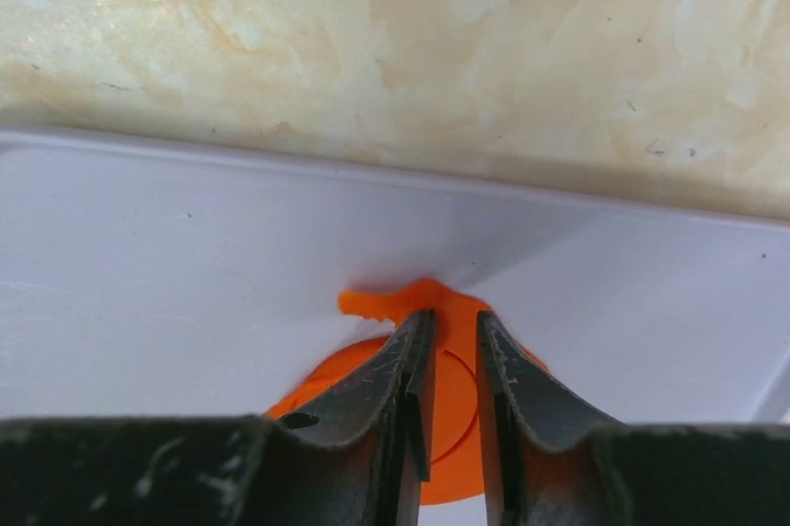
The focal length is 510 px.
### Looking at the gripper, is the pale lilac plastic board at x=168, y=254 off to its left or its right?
My answer: left.

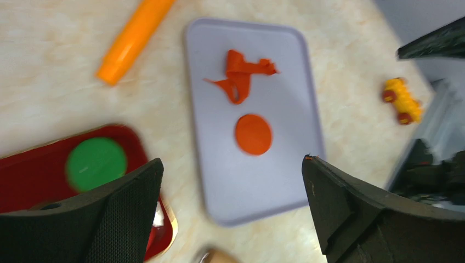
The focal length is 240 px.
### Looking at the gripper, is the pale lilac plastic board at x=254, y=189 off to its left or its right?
My answer: right.

